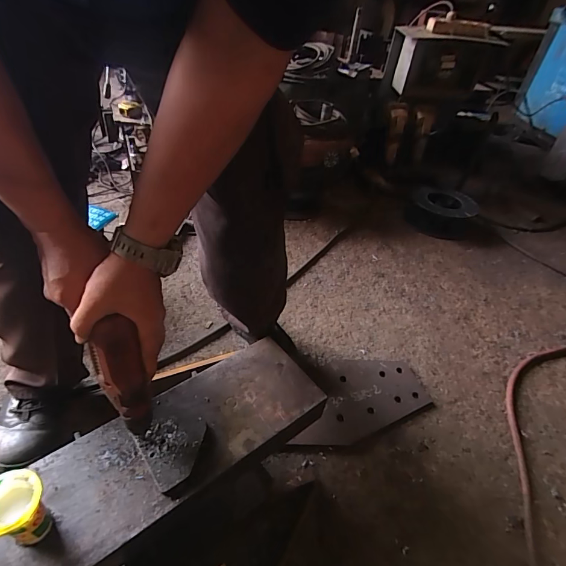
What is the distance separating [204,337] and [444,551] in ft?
2.264

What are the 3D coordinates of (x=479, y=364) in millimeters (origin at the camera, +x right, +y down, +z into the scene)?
(528, 222, 1012)

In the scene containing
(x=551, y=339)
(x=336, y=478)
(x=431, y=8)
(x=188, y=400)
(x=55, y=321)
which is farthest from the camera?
(x=431, y=8)

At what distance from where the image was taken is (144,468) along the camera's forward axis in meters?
0.526

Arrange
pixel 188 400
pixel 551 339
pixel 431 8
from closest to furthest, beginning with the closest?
1. pixel 188 400
2. pixel 551 339
3. pixel 431 8

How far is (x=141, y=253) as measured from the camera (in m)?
0.377

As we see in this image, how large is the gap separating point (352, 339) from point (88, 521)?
29.53 inches

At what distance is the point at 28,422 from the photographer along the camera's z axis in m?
0.630

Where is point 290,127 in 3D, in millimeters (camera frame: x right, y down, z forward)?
(8, -217, 522)

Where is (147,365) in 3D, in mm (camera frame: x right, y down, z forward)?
(-163, 99, 426)

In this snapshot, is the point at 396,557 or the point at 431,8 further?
the point at 431,8

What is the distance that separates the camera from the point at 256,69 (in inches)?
12.46

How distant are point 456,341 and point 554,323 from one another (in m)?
0.365

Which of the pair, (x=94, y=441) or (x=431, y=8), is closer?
(x=94, y=441)

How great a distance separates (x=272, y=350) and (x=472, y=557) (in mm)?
507

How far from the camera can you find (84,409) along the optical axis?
796mm

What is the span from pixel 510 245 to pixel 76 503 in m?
1.682

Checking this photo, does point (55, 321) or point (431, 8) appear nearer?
point (55, 321)

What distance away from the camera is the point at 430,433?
838 millimetres

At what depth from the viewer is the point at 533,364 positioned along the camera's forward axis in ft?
3.388

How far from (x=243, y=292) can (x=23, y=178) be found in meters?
0.380

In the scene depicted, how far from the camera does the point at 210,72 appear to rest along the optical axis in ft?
1.036

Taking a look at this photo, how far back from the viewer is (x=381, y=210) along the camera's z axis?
167.3cm
